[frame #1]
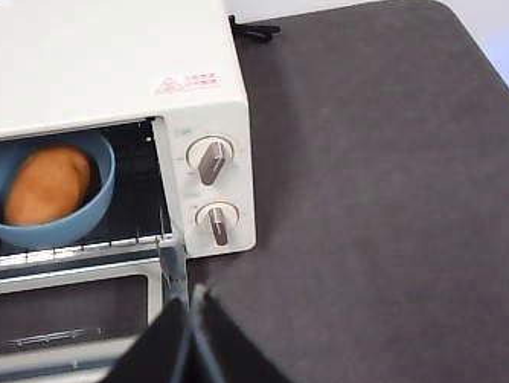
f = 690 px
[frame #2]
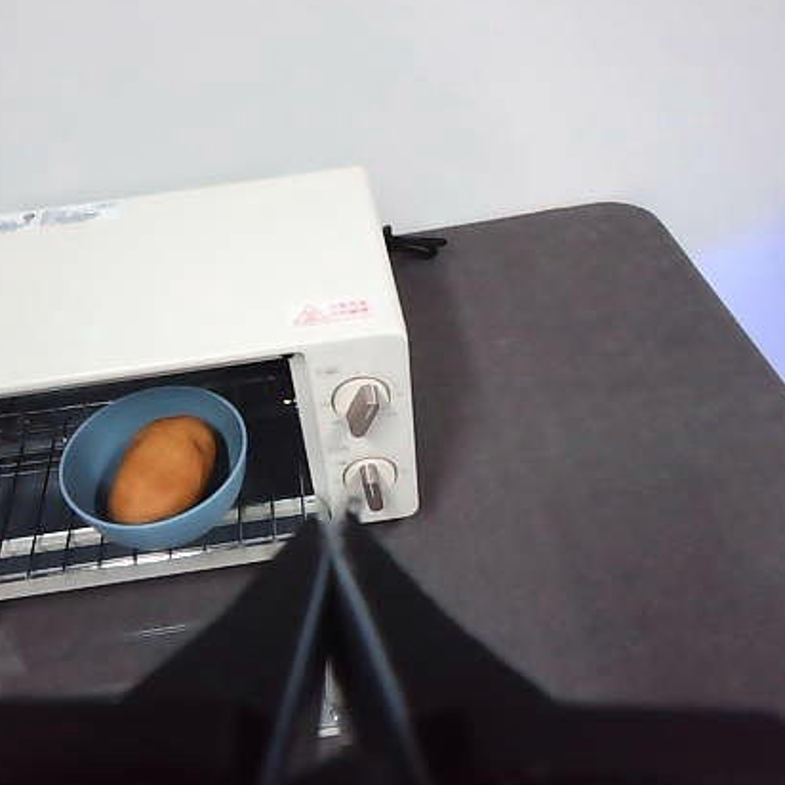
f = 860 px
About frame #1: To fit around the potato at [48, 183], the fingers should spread 7 centimetres.
